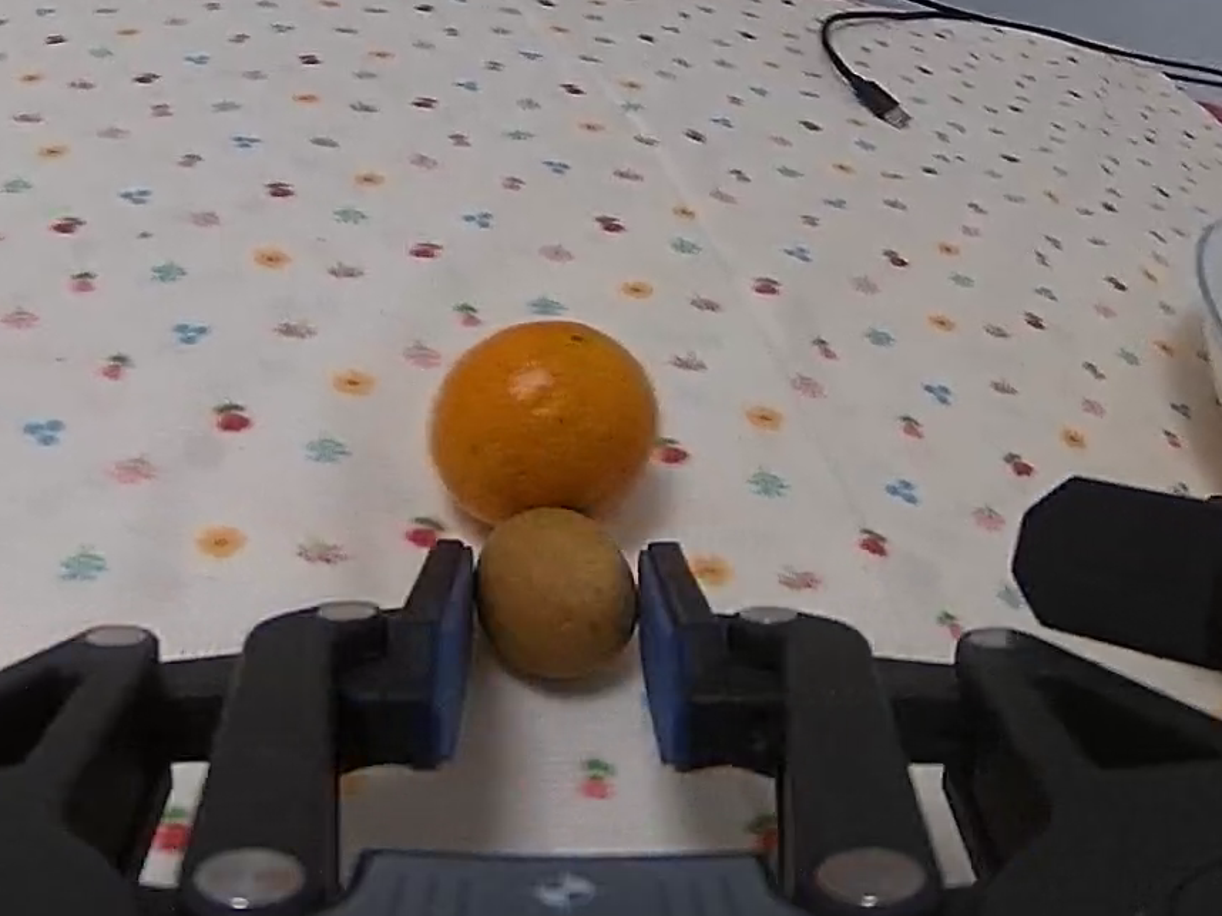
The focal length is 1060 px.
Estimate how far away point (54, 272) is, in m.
0.221
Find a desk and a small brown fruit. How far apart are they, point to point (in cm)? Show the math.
Desk: pixel (4, 250), depth ≈ 22.2 cm
Small brown fruit: pixel (556, 591), depth ≈ 15.2 cm
Gap in the image plane ≈ 14.0 cm
Depth gap = 22.2 − 15.2 = 7.0 cm
Distance = √(gap in the image plane² + depth gap²) = √(14.0² + 7.0²) = 15.7 cm
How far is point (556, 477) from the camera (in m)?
0.174
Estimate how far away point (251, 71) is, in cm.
32.0
